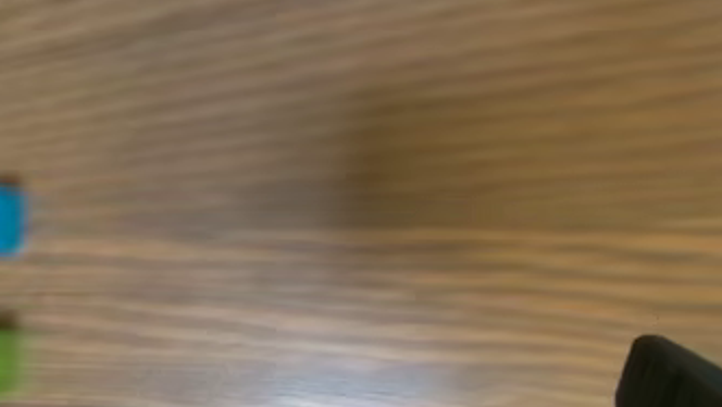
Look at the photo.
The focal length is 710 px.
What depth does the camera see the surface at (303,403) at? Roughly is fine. 292 millimeters.
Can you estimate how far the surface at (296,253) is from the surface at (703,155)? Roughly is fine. 167 millimeters.
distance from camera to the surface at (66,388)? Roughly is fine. 297 millimeters.
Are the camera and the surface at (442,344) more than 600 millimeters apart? No.
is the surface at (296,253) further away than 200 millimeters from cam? Yes.
